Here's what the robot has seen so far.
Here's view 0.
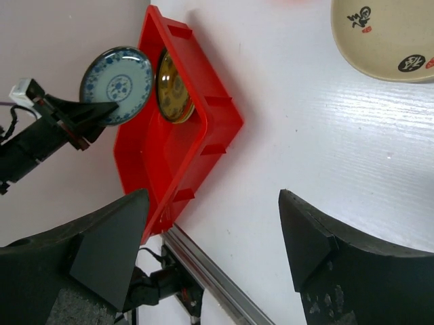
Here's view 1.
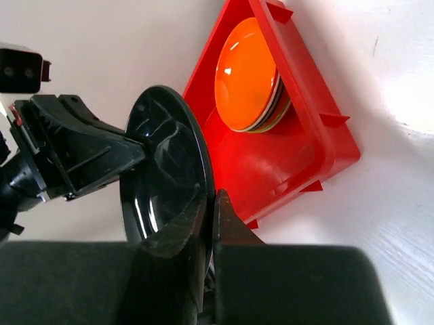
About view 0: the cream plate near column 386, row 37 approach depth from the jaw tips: 149 mm
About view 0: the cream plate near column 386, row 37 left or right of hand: right
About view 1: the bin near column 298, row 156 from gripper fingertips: 226 mm
